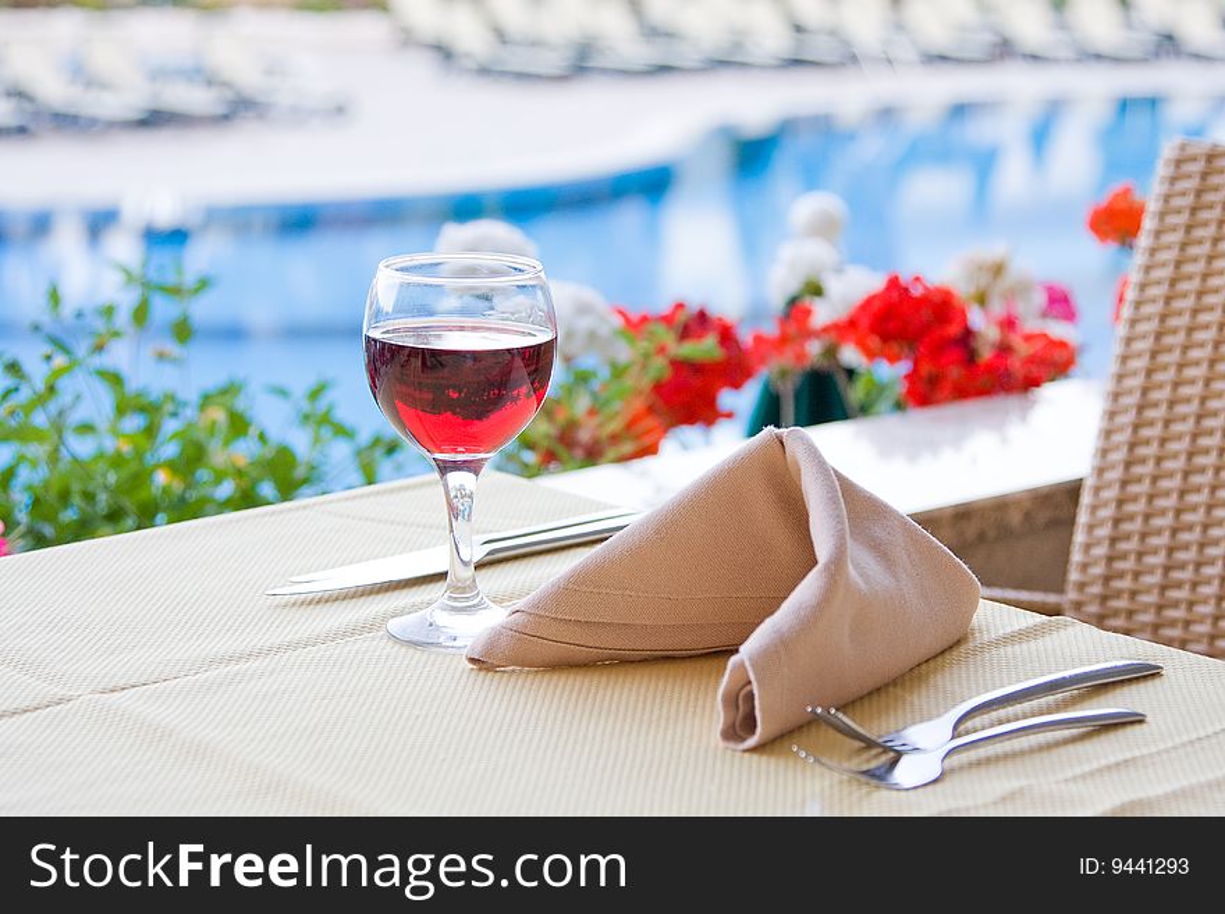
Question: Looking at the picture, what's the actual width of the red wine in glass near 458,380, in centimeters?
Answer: ~6.9 cm

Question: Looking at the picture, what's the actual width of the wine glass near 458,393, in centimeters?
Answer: ~6.6 cm

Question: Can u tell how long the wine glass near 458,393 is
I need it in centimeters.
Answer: ~15.3 cm

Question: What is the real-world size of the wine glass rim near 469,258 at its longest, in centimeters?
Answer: ~6.5 cm

